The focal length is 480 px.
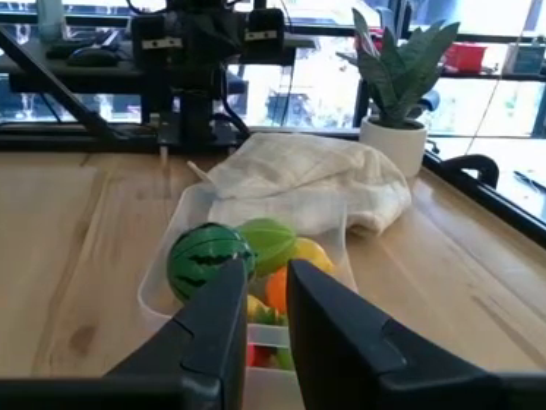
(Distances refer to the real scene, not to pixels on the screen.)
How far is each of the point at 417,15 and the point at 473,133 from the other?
0.969 m

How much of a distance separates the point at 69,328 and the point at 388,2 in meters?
3.747

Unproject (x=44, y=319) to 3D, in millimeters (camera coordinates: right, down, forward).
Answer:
(-174, 88, 346)

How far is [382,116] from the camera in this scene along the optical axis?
2.370 feet

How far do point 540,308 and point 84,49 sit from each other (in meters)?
1.021

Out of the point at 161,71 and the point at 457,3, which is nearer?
the point at 161,71

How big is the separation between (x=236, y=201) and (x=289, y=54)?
0.229 meters

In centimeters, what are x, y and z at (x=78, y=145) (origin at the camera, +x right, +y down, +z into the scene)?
(-30.0, -9.1, 70.1)

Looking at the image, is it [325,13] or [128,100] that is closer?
[128,100]

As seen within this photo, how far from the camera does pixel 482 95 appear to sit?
330.0 centimetres

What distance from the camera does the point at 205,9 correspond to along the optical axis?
56.9cm

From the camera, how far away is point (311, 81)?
360.3 centimetres

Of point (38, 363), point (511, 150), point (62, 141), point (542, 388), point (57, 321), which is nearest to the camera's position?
point (542, 388)

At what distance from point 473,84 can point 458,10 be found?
0.674 meters

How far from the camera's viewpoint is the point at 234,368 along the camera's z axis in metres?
0.072

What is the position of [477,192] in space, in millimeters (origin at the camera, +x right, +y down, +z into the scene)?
(268, -17, 652)

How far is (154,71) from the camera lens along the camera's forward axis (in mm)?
547

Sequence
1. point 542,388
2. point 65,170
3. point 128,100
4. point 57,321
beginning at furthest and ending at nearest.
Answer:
point 128,100 → point 65,170 → point 57,321 → point 542,388

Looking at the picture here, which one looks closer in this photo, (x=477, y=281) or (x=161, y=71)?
(x=477, y=281)

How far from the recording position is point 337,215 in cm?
52.4

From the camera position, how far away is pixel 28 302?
361 millimetres

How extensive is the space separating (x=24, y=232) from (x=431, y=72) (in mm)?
562

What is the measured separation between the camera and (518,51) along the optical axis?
2.504 meters
